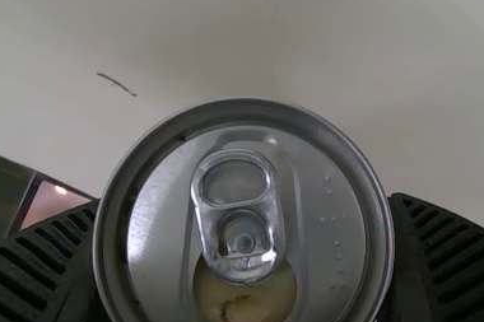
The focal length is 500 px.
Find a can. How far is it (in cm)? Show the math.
Location: (245, 228)
Opposite edges: (94, 248), (392, 248)
Apparent size = 392 - 94 = 298 px
True size: about 5.3 cm
Depth = focal length * true size / apparent size = 500 * 5.3 / 298 = 8.9 cm
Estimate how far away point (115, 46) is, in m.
0.249
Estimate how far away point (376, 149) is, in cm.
25.0
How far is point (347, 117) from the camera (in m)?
0.251
